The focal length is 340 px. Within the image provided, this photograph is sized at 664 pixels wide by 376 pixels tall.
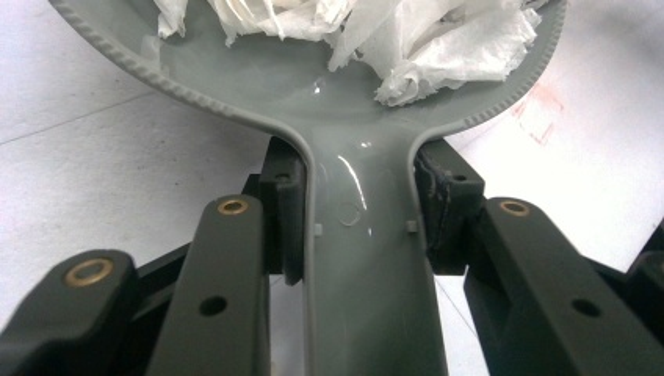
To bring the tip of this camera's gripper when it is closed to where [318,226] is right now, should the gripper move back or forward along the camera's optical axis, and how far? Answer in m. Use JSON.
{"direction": "back", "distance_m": 0.025}

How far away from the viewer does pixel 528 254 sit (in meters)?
0.062

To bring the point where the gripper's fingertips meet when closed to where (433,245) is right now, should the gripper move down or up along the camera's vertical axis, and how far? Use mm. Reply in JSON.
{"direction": "down", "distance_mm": 18}

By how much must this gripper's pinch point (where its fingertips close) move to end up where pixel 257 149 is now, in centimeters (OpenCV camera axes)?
(-3.6, -1.2, 3.7)

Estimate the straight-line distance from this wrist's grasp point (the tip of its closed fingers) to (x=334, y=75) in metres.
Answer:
0.031

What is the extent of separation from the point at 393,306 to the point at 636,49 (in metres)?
0.343

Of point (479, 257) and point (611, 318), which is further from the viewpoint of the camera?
point (479, 257)

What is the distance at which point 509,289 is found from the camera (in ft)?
0.199

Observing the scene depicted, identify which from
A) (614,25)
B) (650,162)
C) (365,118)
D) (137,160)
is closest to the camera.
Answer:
(365,118)

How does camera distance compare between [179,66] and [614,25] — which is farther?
[614,25]

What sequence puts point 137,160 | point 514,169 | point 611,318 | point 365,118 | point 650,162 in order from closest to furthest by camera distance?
point 611,318
point 365,118
point 137,160
point 514,169
point 650,162

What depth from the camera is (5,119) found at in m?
0.119

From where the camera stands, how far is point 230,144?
0.466ft

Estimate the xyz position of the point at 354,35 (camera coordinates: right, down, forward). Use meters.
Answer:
(0.007, -0.047, 0.104)

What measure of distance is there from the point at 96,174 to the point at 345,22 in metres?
0.102

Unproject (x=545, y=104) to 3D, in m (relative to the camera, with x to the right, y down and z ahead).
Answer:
(0.136, -0.054, 0.215)

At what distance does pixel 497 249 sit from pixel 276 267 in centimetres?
4.8

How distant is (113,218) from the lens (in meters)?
0.119

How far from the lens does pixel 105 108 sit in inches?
5.16

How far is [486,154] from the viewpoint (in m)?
0.183

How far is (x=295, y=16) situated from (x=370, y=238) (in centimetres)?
7.4

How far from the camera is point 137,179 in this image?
125 millimetres

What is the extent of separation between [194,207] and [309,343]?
0.078 m

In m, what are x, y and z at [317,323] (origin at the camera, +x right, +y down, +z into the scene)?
(-0.003, 0.029, 0.073)

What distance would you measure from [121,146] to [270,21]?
0.074m

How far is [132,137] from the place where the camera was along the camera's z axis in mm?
130

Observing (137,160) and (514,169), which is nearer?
(137,160)
